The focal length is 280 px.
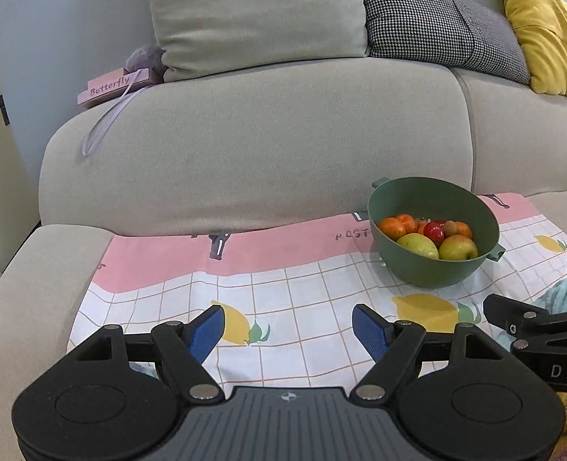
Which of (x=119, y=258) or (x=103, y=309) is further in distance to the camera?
(x=119, y=258)

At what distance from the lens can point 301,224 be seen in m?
0.493

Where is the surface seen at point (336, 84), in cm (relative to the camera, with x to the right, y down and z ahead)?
(9.3, -26.5, 45.8)

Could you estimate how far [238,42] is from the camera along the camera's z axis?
43.5 cm

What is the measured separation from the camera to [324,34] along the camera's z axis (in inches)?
17.63

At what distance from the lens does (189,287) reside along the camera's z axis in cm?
37.0

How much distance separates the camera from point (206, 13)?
40.0 cm

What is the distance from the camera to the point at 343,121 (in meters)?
0.468

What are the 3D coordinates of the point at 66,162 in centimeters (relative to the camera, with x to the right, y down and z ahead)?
(-45.1, -14.7, 44.9)

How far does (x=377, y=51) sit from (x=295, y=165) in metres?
0.329

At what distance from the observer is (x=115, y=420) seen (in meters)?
0.043

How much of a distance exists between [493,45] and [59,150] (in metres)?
1.011

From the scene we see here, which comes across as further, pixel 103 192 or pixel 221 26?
pixel 103 192

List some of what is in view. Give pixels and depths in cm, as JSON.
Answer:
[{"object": "beige sofa backrest", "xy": [248, 149], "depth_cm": 47.0}, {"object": "green bowl", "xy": [419, 201], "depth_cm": 42.8}, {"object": "lemon-print cloth", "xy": [294, 288], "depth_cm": 37.5}]

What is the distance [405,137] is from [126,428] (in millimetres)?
556

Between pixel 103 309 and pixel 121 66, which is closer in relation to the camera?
pixel 103 309

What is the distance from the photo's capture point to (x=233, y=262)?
0.425 m

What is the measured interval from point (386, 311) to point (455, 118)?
0.439m
